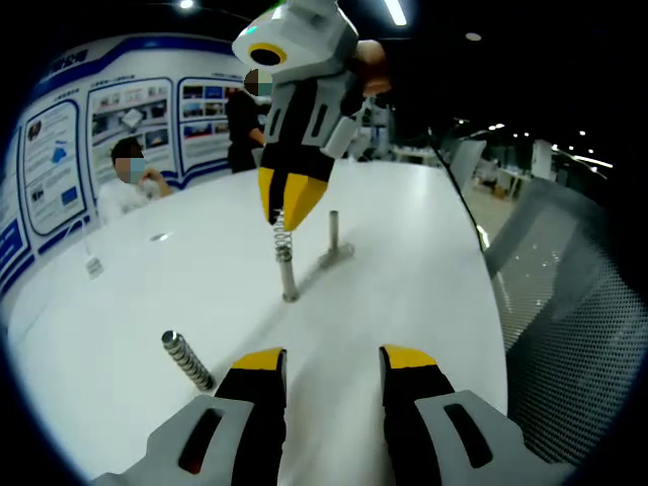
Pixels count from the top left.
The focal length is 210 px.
(1) Is the point at (371, 85) less than 3.6 inches away from where the picture was taken?
(1) Yes
(2) No
Solution: (2) No
(2) Is the point at (295, 180) less than 10 inches away from where the picture was taken?
(1) Yes
(2) No
Solution: (1) Yes
(3) Is the point at (218, 125) less than 110 inches away from where the picture was taken?
(1) Yes
(2) No
Solution: (1) Yes
(4) Is the point at (213, 354) less than 2 inches away from where the picture was taken?
(1) No
(2) Yes
Solution: (1) No
(5) Is the point at (271, 287) less than 20 inches away from where the picture was taken?
(1) Yes
(2) No
Solution: (1) Yes
(6) Is the point at (198, 338) less than 4.3 inches away from where the picture was taken?
(1) No
(2) Yes
Solution: (1) No
